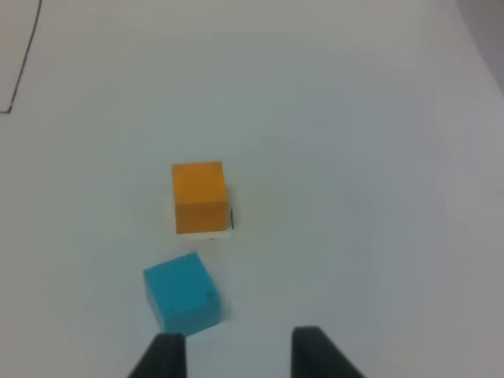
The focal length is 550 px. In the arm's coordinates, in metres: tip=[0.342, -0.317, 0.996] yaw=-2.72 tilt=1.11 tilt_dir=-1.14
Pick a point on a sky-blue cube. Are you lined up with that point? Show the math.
Sky-blue cube: at (182, 291)
Where the gripper would land if it went straight down: below the picture
Offset right in the picture ≈ -0.018 m
Offset up in the picture ≈ 0.150 m
Picture right, in the arm's axes = (cos(yaw), sin(yaw)) = (cos(-2.72), sin(-2.72)) = (-0.912, -0.409)
Picture up, in the arm's axes = (-sin(yaw), cos(yaw)) = (0.409, -0.912)
Move = offset right × picture right + offset up × picture up = -0.018 × (-0.912, -0.409) + 0.150 × (0.409, -0.912) = (0.078, -0.129) m
Goal = tip + move = (0.342, -0.317) + (0.078, -0.129) = (0.420, -0.446) m
Distance to move = √(0.078² + (-0.129)²) = 0.151 m
Lined up (within 0.02 m)? 0.151 ≥ 0.02, so no
